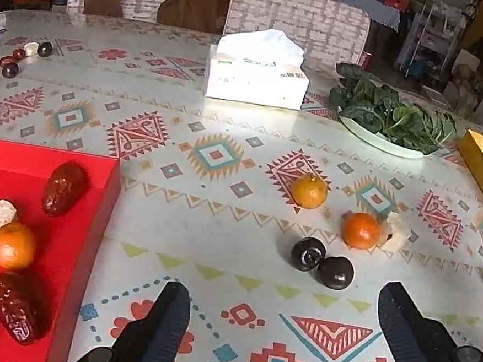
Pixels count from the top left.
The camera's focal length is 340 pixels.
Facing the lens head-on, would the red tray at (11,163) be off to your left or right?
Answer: Right.
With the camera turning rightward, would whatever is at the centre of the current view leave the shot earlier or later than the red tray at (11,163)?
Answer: Later.
